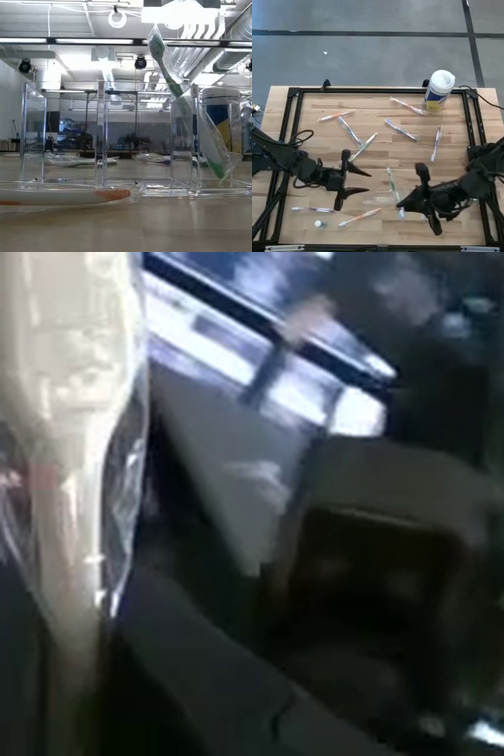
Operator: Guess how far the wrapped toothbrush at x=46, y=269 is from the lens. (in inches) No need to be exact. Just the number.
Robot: 4
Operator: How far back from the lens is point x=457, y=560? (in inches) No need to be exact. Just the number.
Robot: 11
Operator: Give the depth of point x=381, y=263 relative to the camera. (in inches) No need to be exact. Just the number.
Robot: 54
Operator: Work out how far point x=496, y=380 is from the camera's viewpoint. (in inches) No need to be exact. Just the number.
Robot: 13
